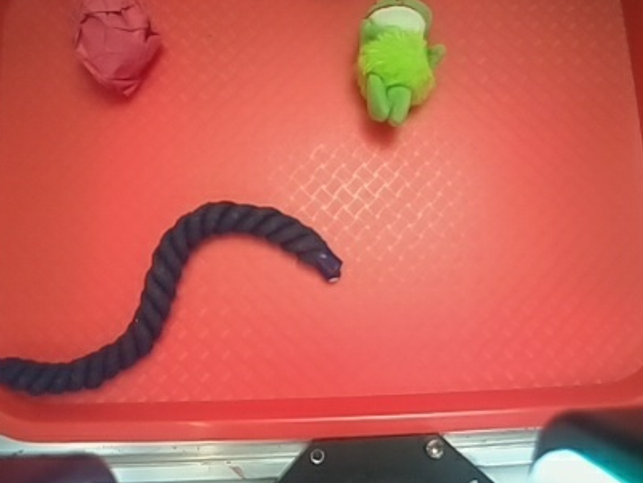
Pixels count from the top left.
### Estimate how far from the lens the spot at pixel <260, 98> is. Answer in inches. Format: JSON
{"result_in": 12}

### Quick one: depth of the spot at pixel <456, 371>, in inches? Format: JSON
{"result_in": 11}

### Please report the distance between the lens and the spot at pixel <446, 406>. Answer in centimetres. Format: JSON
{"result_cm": 27}

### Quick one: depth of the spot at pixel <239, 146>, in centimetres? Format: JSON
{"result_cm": 30}

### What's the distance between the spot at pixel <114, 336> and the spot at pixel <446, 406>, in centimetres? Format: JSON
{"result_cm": 18}

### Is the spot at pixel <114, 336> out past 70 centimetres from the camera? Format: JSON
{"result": false}

